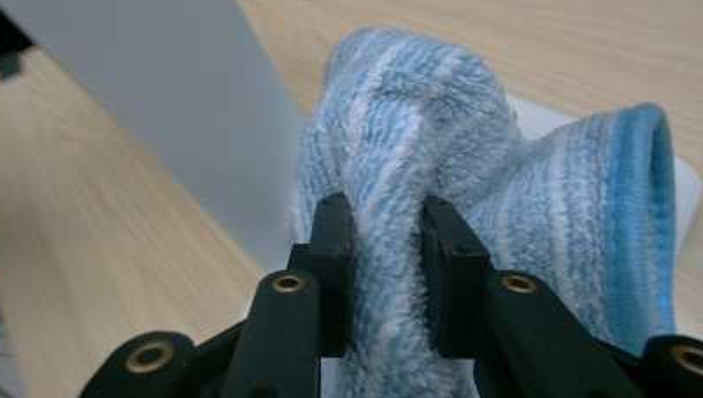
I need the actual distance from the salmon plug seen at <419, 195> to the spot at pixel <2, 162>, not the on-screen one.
Not found.
what depth is the spot at pixel <558, 142> at
Roughly 108 millimeters.
